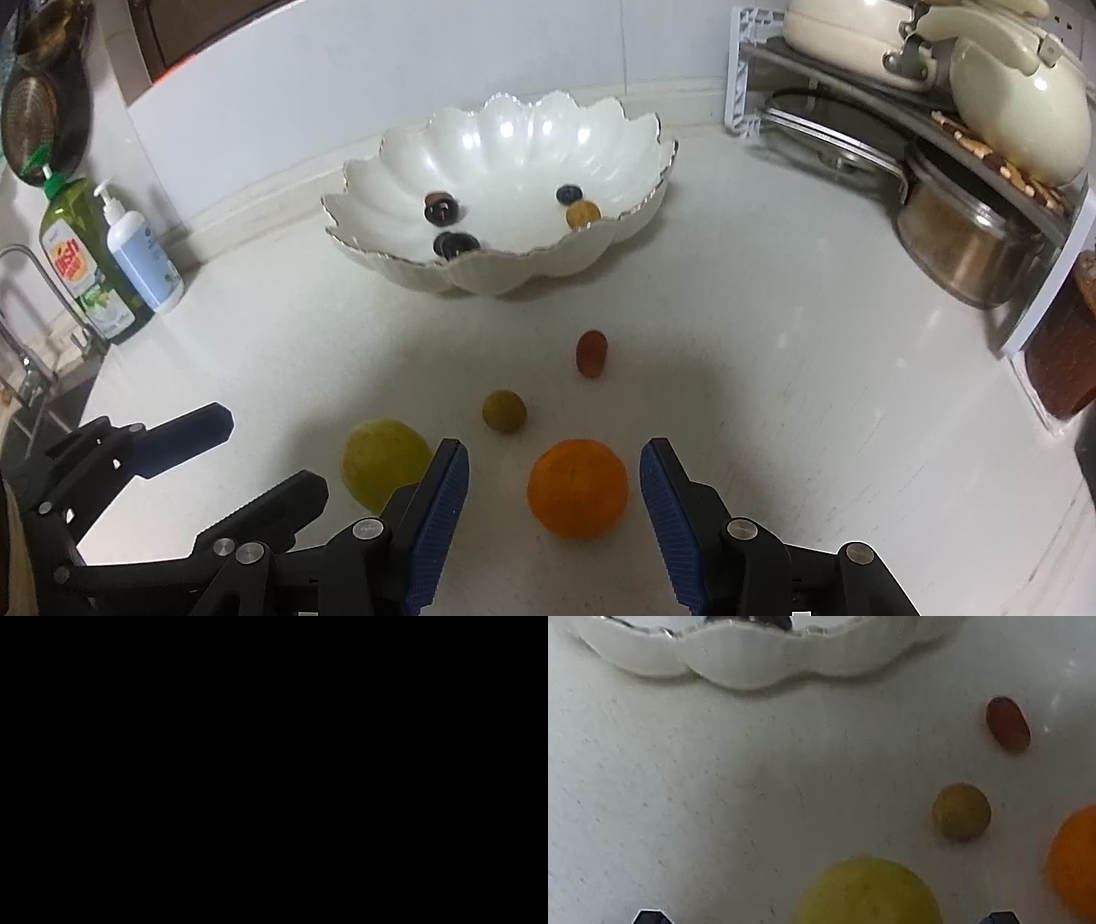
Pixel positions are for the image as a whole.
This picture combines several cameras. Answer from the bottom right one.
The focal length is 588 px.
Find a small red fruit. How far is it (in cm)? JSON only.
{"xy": [1006, 726], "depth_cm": 26.1}
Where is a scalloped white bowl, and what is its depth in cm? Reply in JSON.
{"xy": [737, 668], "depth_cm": 23.5}
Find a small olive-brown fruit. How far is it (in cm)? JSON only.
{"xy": [962, 811], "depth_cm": 22.2}
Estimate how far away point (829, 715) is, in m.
0.280
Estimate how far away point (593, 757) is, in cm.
26.3
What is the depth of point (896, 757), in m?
0.263
